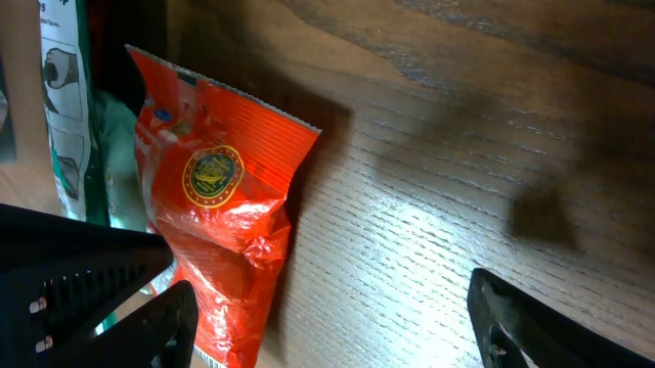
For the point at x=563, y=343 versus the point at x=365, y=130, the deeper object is the point at x=365, y=130.
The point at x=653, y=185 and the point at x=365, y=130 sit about 83 millimetres from each other.
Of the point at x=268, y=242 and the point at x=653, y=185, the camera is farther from the point at x=268, y=242.
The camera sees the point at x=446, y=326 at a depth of 126 millimetres.
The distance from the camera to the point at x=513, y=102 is 97 millimetres.
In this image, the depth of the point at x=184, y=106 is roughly 145 millimetres.
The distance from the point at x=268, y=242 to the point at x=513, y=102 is 105 millimetres.
